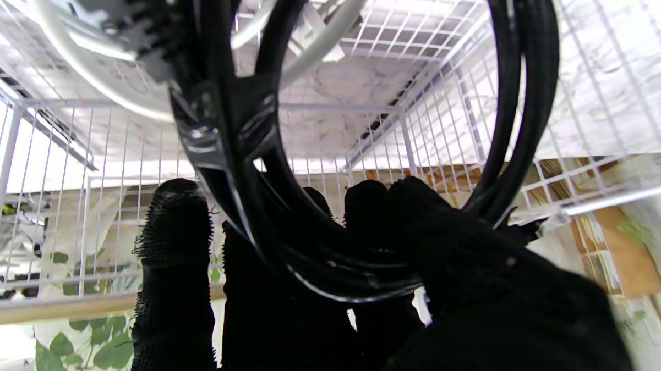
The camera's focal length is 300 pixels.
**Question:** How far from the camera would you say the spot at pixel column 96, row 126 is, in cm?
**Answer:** 31.8 cm

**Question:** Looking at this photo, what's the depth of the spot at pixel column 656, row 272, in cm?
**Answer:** 89.3 cm

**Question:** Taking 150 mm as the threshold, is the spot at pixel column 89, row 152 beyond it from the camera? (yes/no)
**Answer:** yes

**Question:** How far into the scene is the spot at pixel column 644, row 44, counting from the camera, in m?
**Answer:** 0.289 m

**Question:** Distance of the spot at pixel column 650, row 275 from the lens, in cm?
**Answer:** 88.5 cm

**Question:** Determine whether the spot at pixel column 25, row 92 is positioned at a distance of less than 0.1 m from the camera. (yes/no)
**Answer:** no

